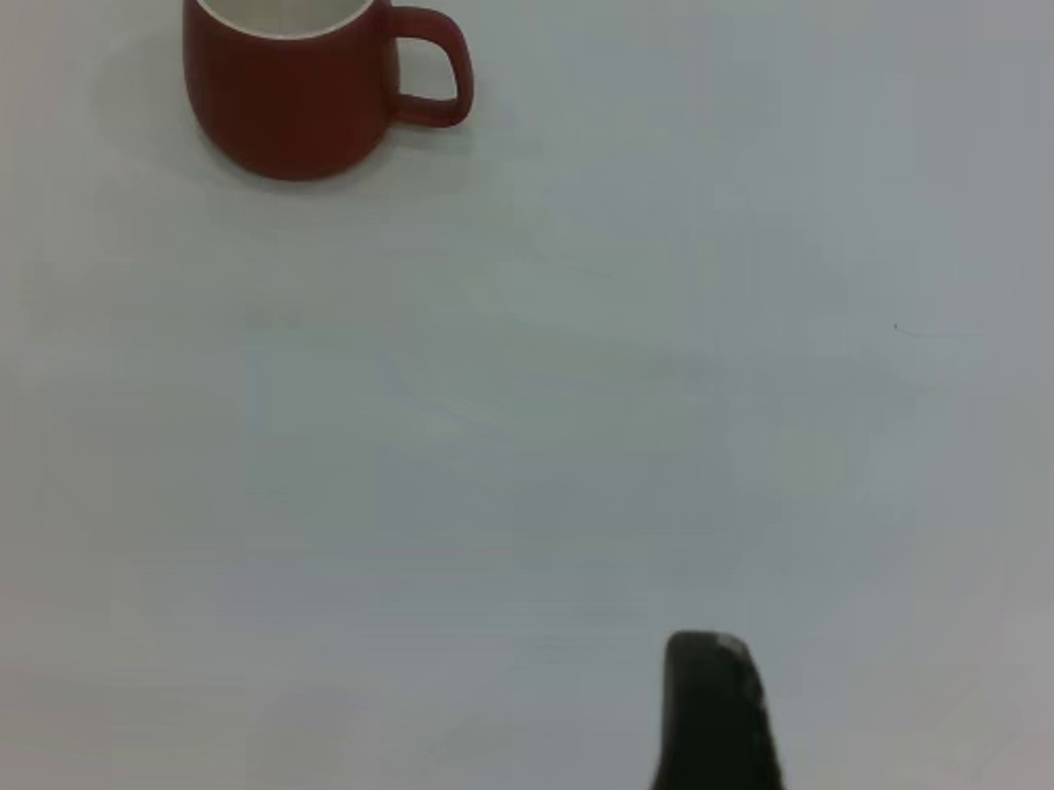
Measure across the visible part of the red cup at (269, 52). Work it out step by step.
True size ~ 9.7 cm
Edge pixels: (187, 87), (392, 2)
Size in the image = sqrt((392 - 187)**2 + (87 - 2)**2) = 222 px
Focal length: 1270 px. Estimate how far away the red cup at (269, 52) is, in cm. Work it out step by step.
Distance = focal length * true size / size in the image = 1270 * 9.7 / 222 = 55.5 cm
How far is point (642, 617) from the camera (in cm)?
49.5
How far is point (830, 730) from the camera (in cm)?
47.9
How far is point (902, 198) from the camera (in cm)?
61.0
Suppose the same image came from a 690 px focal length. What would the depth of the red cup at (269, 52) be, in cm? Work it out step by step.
Distance = focal length * true size / size in the image = 690 * 9.7 / 222 = 30.1 cm
